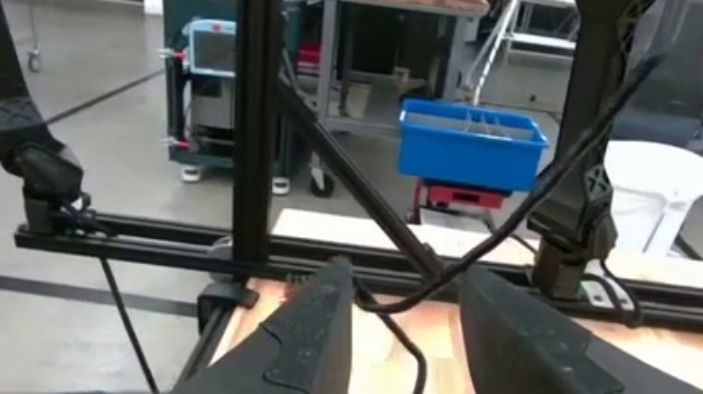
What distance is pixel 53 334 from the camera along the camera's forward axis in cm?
152.9

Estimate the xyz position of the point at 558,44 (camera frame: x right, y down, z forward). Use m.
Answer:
(1.795, -1.321, 4.521)

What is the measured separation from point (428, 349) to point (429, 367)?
24mm

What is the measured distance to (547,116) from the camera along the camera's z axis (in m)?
4.07

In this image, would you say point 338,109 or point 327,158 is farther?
point 338,109

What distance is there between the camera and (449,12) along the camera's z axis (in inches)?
84.88

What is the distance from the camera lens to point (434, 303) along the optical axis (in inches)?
23.64

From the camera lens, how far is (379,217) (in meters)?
0.57

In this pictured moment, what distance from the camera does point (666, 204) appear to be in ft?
5.29

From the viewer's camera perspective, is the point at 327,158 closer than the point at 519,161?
Yes

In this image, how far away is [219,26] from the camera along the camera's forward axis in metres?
2.15

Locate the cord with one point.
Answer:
[421, 375]

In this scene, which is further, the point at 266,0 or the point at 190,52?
the point at 190,52

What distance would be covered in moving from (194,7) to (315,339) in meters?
2.37

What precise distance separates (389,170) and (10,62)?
239.5 centimetres

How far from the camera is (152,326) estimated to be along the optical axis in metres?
1.60

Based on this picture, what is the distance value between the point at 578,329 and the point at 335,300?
0.120 ft

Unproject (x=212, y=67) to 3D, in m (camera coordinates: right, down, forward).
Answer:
(-0.587, -0.551, 2.246)
